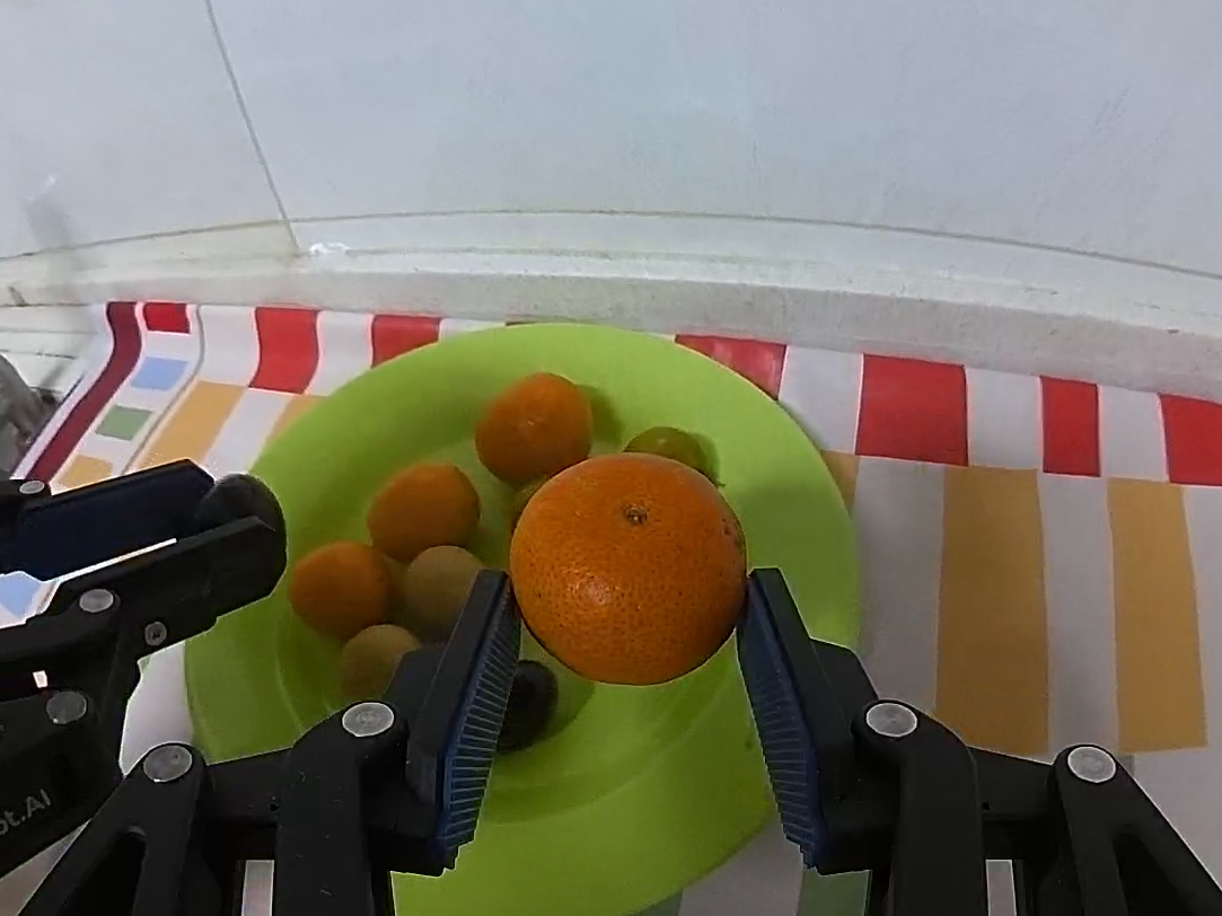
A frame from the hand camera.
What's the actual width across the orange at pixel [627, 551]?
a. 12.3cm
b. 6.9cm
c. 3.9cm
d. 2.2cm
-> c
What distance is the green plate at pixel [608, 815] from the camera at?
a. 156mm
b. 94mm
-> a
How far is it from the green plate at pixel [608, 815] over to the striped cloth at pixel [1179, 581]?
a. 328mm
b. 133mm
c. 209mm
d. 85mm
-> c
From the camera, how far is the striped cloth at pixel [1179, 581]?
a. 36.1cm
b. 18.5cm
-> b
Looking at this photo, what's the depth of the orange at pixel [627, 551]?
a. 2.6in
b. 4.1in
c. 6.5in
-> b
